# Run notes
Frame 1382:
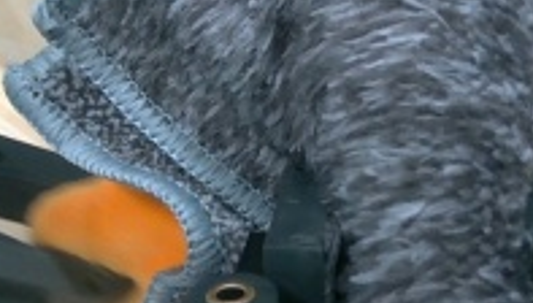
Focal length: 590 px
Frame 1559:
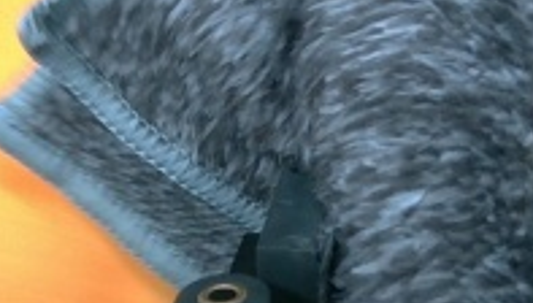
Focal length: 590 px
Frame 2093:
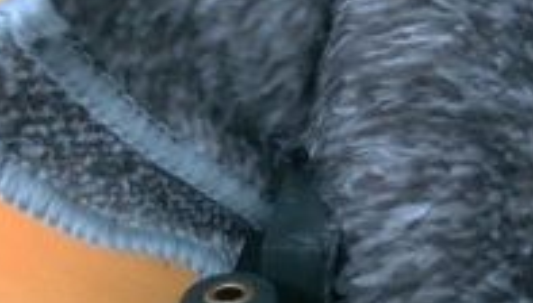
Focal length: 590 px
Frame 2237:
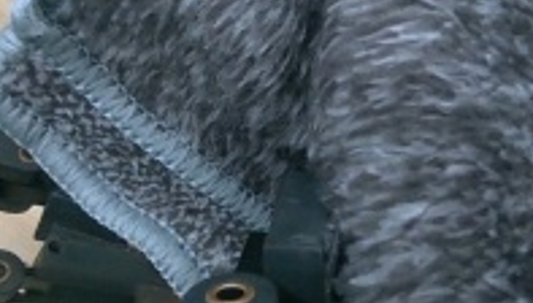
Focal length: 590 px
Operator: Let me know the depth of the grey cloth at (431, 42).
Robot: 0.08 m.
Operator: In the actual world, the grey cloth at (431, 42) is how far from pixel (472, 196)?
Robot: 0.02 m.
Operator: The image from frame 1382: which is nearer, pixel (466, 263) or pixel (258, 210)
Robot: Pixel (466, 263).
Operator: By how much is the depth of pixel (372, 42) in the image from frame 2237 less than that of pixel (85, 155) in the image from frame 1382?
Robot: 0.03 m.
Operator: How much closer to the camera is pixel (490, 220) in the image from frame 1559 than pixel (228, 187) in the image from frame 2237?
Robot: 0.03 m.
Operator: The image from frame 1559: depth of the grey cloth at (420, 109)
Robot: 0.08 m.
